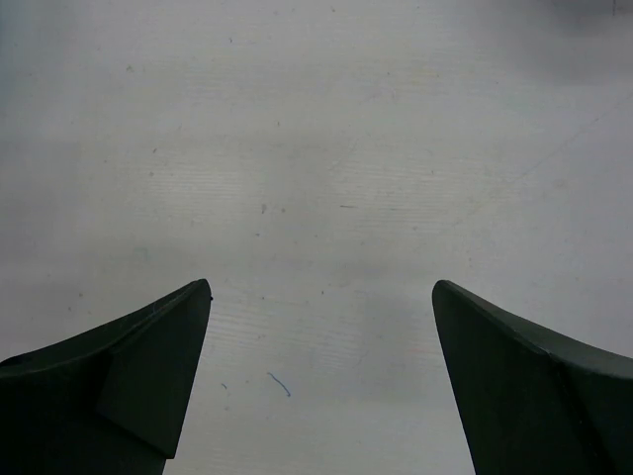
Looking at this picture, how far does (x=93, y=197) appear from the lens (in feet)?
1.03

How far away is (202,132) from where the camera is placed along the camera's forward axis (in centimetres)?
30.2

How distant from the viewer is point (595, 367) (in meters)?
0.07

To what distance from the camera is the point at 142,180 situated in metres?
0.31

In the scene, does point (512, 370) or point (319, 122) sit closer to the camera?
point (512, 370)

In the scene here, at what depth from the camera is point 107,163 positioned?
0.31m

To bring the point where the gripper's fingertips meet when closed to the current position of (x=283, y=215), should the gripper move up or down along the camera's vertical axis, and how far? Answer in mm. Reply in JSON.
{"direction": "up", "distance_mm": 39}

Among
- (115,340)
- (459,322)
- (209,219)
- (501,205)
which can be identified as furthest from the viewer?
(209,219)

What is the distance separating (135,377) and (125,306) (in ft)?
0.82

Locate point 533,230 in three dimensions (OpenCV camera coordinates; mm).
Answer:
(147, -10, 271)

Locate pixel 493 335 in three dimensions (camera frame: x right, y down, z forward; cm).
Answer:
(4.3, 2.3, 9.8)

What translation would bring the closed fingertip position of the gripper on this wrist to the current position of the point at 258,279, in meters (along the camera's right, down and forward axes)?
(-0.049, 0.009, 0.149)

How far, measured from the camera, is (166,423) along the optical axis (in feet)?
0.36

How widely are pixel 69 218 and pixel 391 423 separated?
0.30 metres

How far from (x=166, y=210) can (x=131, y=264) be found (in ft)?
0.18

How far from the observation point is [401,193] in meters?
0.28

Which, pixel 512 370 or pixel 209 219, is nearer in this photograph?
pixel 512 370

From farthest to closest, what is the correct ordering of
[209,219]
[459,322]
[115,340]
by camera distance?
[209,219]
[459,322]
[115,340]

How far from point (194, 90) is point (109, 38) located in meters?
0.09

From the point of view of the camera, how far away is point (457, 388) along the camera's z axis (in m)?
0.12

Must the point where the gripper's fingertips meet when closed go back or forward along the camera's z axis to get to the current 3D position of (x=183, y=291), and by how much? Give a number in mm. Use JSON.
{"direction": "back", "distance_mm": 20}

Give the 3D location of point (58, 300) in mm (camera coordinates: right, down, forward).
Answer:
(-222, 47, 321)

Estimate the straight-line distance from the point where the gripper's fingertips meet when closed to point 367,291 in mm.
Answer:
143

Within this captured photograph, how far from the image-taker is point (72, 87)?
12.44 inches

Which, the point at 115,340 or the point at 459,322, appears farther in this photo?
the point at 459,322

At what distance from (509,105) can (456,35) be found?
0.06m

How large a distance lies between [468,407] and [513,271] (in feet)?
0.60
